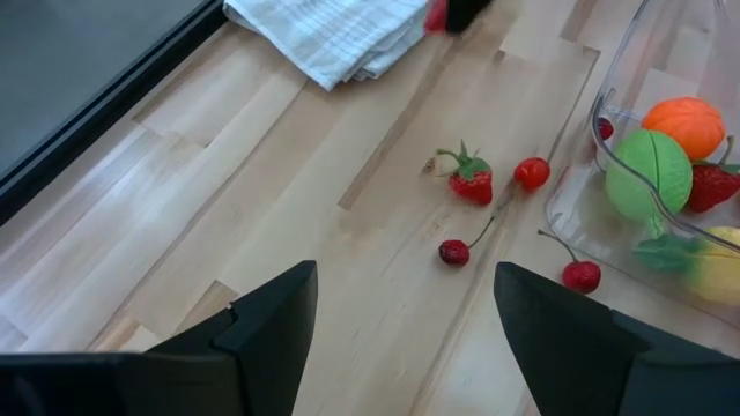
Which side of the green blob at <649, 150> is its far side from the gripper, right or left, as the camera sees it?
right
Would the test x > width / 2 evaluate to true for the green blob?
yes
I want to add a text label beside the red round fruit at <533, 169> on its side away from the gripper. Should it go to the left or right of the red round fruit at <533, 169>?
right
